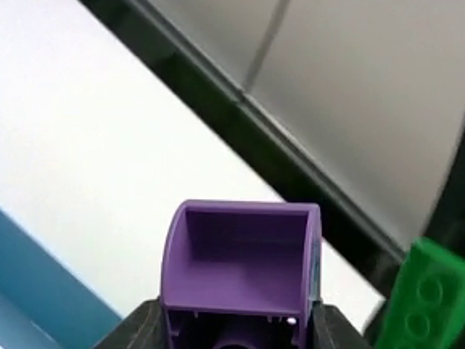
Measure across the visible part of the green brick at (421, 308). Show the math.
Actual span ≈ 3.1 cm
Opposite edges: (392, 292), (461, 330)
Apparent span = sqrt((461 - 392)^2 + (330 - 292)^2) = 79 px
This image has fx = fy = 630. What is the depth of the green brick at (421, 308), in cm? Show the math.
Distance = focal length * actual span / apparent span = 630 * 3.1 / 79 = 24.7 cm
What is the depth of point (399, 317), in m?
0.26
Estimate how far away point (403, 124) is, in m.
0.84
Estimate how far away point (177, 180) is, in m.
0.63
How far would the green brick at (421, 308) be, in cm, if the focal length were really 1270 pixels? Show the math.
Distance = focal length * actual span / apparent span = 1270 * 3.1 / 79 = 49.8 cm
